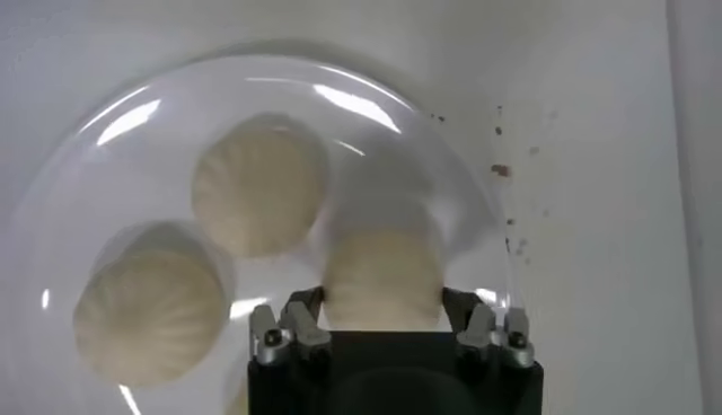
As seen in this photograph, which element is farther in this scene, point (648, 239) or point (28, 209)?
point (648, 239)

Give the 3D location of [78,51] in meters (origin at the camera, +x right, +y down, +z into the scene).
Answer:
(-0.201, -0.110, 0.256)

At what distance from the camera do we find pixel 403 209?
26.7cm

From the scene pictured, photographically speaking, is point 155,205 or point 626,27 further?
point 626,27

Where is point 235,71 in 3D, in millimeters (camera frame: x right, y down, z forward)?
(-87, -92, 245)

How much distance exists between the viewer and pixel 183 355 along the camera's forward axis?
226 mm

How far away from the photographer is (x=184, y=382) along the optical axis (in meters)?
0.266

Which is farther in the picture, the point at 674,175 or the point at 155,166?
the point at 674,175

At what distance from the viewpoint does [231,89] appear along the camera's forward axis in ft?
0.805

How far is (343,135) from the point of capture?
262mm

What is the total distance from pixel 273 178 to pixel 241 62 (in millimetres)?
83

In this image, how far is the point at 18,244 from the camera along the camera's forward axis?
0.802 ft

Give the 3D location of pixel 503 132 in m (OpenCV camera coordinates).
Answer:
(0.109, -0.060, 0.291)

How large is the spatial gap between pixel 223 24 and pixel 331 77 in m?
0.093

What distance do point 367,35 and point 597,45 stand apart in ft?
0.632

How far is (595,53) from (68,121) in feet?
1.330

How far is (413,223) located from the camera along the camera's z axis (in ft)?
0.879

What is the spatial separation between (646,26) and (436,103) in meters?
0.198

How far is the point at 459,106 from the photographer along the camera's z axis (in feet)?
0.944

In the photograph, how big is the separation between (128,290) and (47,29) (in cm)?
19.2

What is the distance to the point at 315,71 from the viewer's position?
0.826 feet
